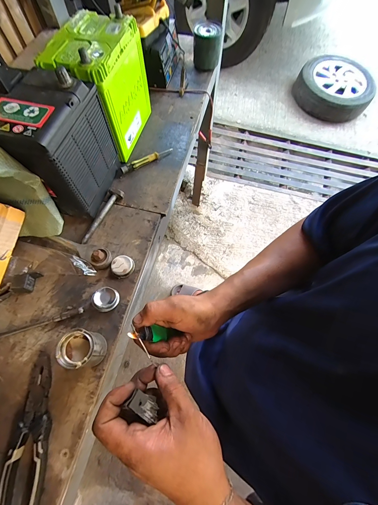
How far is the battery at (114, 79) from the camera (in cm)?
52.1
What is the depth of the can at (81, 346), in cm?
37.4
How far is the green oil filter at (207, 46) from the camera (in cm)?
69.3
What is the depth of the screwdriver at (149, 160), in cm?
56.4
